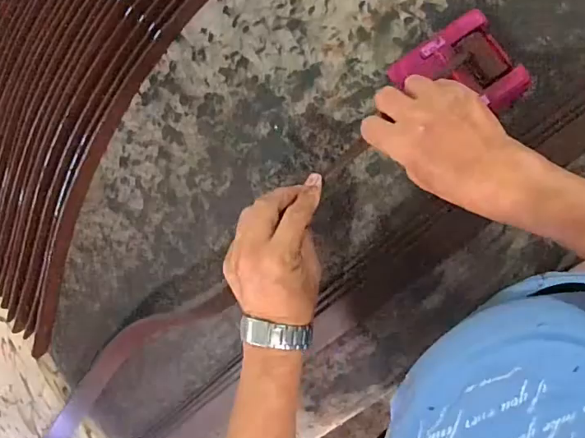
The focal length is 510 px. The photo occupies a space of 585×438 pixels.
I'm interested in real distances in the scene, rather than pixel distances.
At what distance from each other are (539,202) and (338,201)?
250 millimetres

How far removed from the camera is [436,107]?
0.356m

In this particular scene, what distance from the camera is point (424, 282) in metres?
0.517

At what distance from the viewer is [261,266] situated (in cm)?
40.4

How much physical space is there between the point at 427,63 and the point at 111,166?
0.406 metres

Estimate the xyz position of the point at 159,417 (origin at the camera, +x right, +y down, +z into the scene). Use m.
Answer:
(-0.199, 0.264, 0.650)

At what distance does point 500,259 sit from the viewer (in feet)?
1.606

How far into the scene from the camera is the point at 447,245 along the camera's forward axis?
50.6 centimetres

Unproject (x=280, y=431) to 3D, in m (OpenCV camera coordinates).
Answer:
(-0.018, 0.173, 0.397)

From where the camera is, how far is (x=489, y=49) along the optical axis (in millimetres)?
445

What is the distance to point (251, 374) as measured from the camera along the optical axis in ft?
1.362

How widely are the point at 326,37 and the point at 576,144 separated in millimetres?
291

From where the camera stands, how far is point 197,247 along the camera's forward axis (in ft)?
1.971

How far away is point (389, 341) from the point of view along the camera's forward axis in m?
0.535

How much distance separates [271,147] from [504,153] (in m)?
0.279

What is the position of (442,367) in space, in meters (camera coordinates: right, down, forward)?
(0.106, 0.109, 0.346)

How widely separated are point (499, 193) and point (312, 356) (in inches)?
12.43
